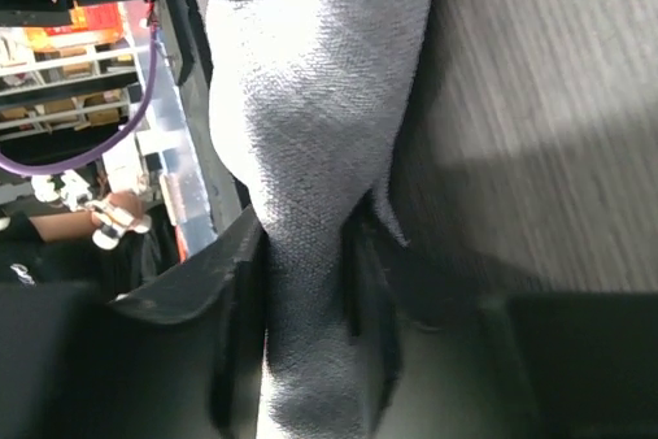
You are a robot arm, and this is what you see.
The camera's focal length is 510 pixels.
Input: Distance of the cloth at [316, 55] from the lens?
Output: 9.8 centimetres.
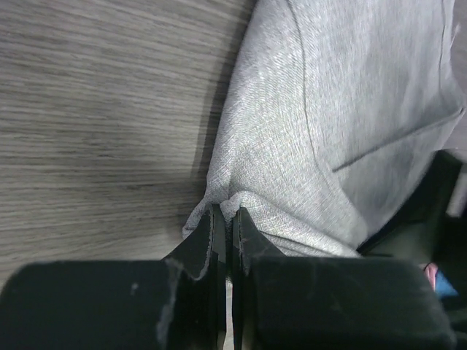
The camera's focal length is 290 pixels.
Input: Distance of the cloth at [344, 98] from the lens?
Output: 18.8 centimetres.
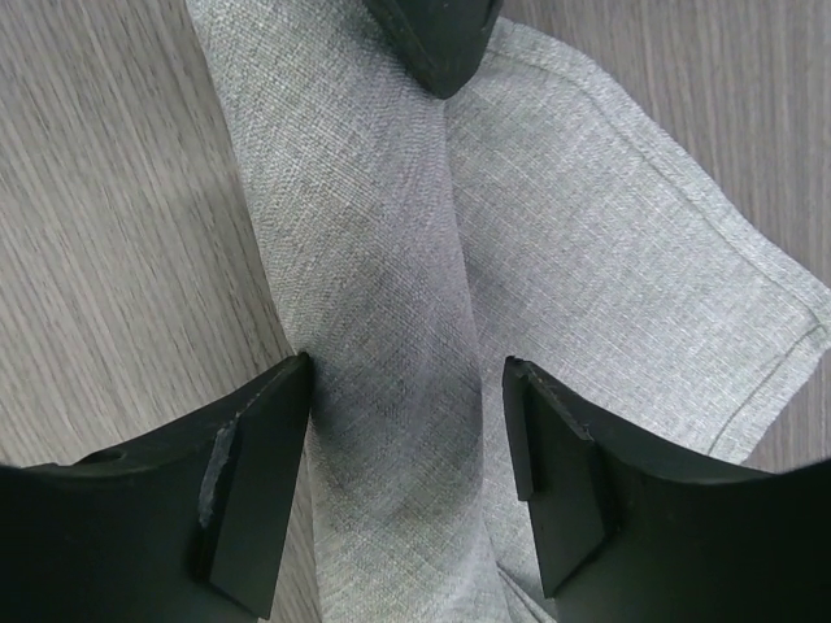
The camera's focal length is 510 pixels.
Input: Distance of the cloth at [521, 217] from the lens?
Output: 16.3 centimetres.
